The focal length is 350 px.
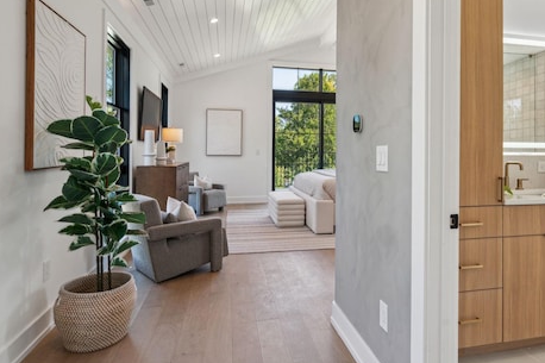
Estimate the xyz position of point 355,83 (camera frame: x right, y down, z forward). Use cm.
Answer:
(49, -57, 197)

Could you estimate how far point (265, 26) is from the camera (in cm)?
537

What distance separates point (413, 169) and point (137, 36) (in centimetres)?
418

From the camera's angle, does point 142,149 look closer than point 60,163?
No

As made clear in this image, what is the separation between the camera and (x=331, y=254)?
13.1ft

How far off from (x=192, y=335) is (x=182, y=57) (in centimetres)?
497

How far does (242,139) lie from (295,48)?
7.49 ft

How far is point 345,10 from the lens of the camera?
2090mm

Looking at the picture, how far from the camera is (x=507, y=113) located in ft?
7.98

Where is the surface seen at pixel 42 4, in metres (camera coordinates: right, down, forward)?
(-1.34, -1.05, 2.15)

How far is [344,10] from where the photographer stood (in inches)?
83.1

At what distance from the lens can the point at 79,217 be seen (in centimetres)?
215

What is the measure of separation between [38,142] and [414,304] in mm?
2216

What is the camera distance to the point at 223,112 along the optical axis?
7.54 meters

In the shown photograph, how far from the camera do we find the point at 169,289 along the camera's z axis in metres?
3.10

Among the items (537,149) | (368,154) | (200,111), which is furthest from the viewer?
(200,111)

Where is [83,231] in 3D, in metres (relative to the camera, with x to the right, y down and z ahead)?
(-1.06, 0.27, 2.17)

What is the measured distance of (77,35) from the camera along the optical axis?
2680 millimetres

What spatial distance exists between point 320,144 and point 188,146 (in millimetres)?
2827

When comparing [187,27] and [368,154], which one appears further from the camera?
[187,27]

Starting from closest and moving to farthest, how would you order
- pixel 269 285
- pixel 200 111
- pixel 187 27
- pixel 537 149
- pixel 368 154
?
pixel 368 154, pixel 537 149, pixel 269 285, pixel 187 27, pixel 200 111

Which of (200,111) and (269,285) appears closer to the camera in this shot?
(269,285)

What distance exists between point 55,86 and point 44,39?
29 cm
